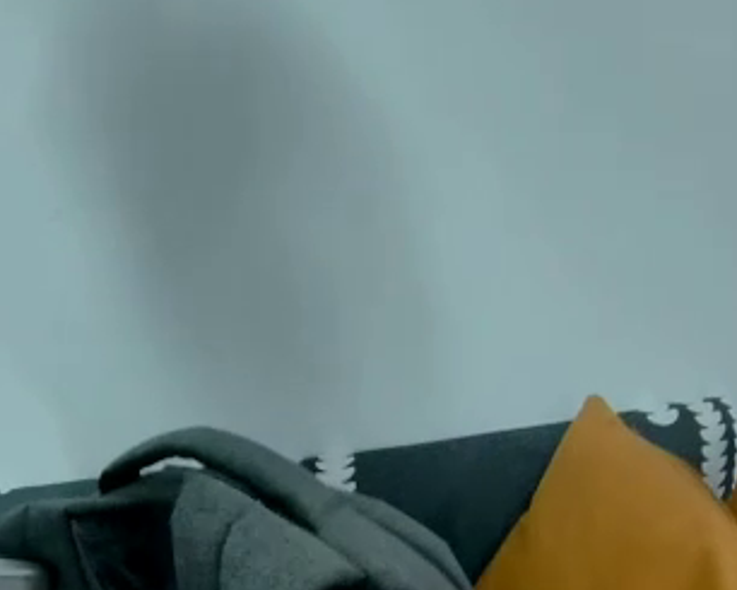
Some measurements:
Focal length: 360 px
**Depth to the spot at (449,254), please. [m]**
0.355 metres

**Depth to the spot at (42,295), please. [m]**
0.319 metres

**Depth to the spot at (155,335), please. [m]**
0.351 metres

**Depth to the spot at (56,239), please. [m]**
0.312 metres

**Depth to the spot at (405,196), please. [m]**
0.342 metres

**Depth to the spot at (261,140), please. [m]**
0.321 metres

